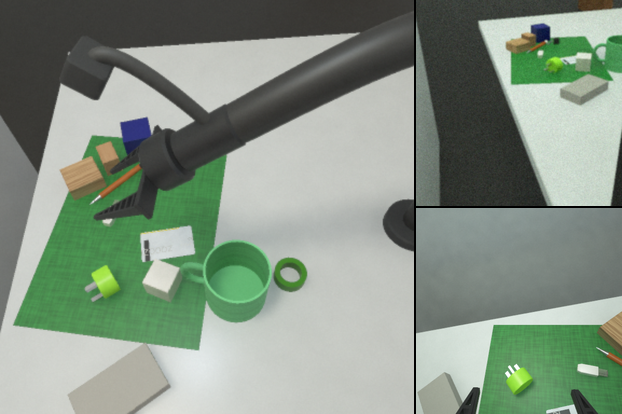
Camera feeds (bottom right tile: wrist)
range to the plug seen at (591, 370):
30.6 cm.
depth of the charger seen at (518, 379):
29.0 cm.
estimated 3D distance, the charger seen at (518, 379) to the plug seen at (591, 370):
13.2 cm.
the box seen at (440, 402) camera depth:
30.1 cm.
the point at (586, 222) depth estimate:
51.8 cm.
the point at (452, 404) distance to camera:
29.6 cm.
3D dist the point at (499, 329) to the box seen at (440, 402):
18.7 cm.
